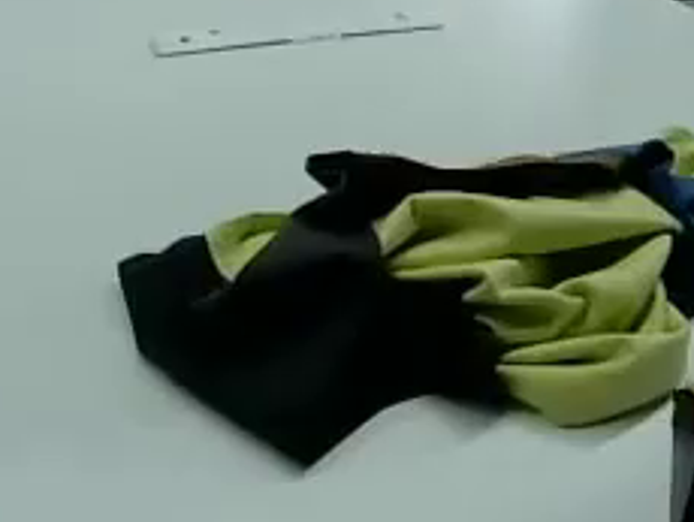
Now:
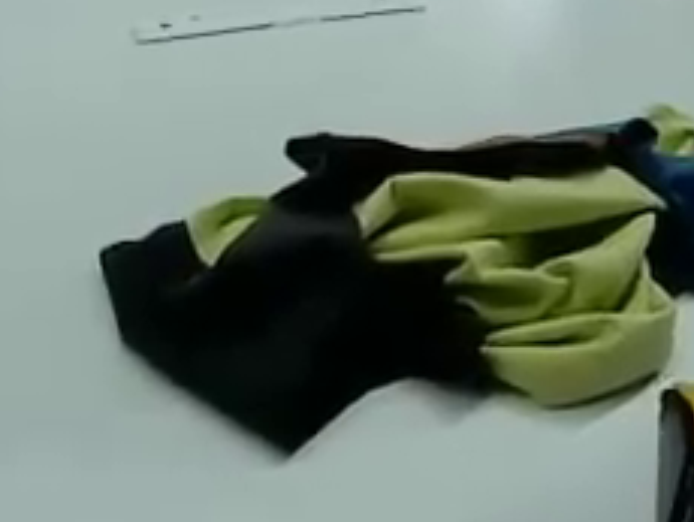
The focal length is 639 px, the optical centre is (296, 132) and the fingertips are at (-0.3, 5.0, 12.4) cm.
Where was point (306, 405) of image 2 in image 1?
[323, 421]
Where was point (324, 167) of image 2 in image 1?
[344, 184]
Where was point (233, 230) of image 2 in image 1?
[253, 245]
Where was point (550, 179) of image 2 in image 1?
[567, 199]
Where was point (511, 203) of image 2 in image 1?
[529, 223]
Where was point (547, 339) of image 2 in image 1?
[562, 359]
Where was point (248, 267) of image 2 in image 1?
[268, 282]
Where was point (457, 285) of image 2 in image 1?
[475, 303]
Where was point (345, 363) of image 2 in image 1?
[362, 379]
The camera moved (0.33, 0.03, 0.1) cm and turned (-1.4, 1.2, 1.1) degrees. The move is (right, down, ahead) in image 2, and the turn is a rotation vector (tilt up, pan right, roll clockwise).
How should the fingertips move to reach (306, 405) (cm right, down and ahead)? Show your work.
In image 1: (323, 421)
Lens distortion: too large to triangulate
Depth by eye ≈ 21.5 cm
Right of the camera ≈ 0.3 cm
Down from the camera ≈ 9.8 cm
From the fingertips = (right, down, depth) − fingertips = (0.3, 9.8, 21.5) − (-0.3, 5.0, 12.4) = (0.6, 4.8, 9.1) cm
Between the fingers? no
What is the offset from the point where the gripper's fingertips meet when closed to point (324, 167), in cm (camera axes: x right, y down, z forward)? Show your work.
In image 1: (344, 184)
Lens distortion: small
Without the rotation = (344, 184) rotated by (1.4, -1.2, -1.1) degrees = (331, 167)
Disparity in x = 331 − 324 = 7 px, too small to triangulate
Depth by eye ≈ 27.9 cm
Right of the camera = (x − centre x) × depth / focal length = (324 − 296) × 27.9 / 639 = 1.2 cm
Down from the camera = (y − centre y) × depth / focal length = (167 − 132) × 27.9 / 639 = 1.5 cm
From the fingertips = (right, down, depth) − fingertips = (1.2, 1.5, 27.9) − (-0.3, 5.0, 12.4) = (1.5, -3.5, 15.5) cm
Between the fingers? no
